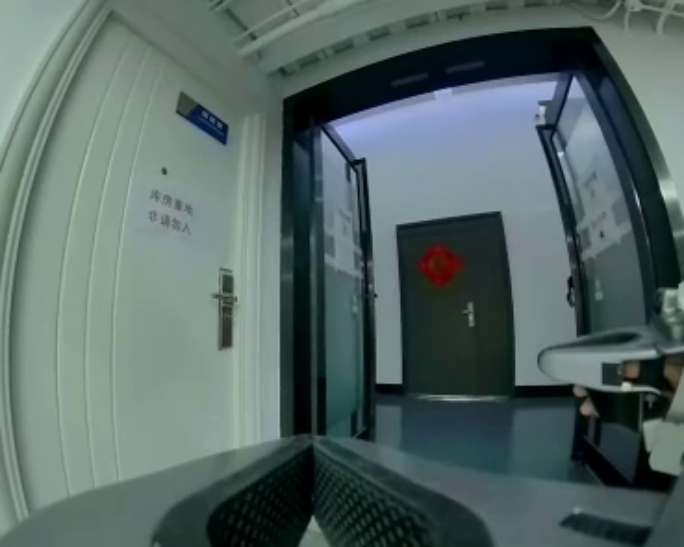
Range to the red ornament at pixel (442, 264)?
About 381.5 cm.

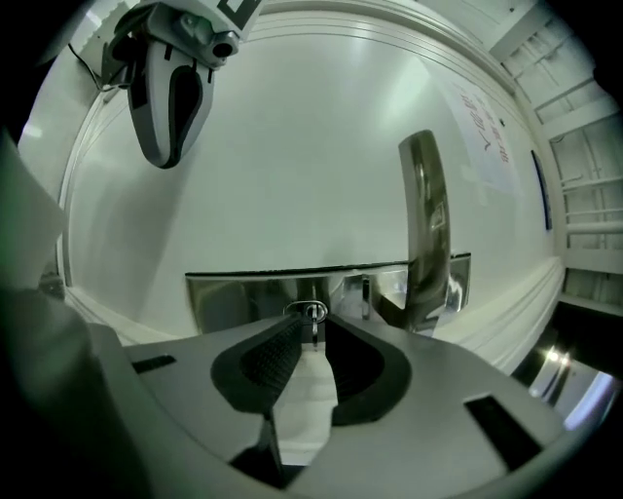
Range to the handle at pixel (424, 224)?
About 6.9 cm.

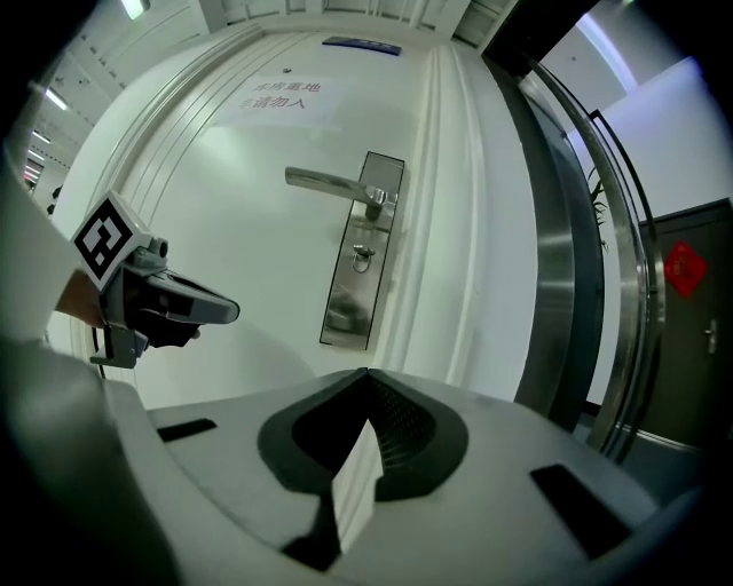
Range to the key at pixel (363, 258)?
About 25.0 cm.

